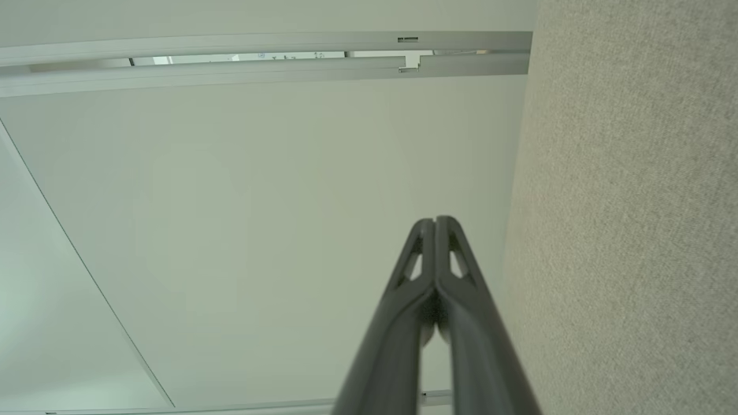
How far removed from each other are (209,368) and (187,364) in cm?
5.0

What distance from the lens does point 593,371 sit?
9.96 inches

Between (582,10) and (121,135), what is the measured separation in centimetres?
73.2

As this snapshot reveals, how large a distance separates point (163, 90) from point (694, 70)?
72.1 cm

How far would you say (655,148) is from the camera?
0.577 ft

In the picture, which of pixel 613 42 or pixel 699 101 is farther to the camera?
pixel 613 42

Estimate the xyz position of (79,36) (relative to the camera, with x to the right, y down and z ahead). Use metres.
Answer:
(-0.440, -0.261, 0.634)

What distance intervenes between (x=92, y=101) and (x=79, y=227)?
0.897 ft

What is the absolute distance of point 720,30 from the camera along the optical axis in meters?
0.133

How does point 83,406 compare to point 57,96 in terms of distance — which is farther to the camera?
point 83,406

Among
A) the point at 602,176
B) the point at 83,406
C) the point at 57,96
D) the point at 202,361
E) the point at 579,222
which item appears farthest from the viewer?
the point at 83,406

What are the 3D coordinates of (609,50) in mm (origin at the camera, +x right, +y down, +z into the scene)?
(144, -95, 214)

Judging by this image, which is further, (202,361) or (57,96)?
(202,361)

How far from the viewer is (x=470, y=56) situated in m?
0.639

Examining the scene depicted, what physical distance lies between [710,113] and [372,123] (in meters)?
0.572

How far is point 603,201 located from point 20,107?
2.882 ft

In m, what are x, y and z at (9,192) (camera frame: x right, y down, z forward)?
(-0.668, -0.029, 0.795)

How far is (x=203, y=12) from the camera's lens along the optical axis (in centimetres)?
60.9

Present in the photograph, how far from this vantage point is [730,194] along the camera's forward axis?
5.28 inches

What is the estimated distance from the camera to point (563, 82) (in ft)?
0.924

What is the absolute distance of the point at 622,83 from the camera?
20.1 cm

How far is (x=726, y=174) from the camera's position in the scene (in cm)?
13.6

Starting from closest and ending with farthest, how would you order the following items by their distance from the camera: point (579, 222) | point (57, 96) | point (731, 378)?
point (731, 378) < point (579, 222) < point (57, 96)
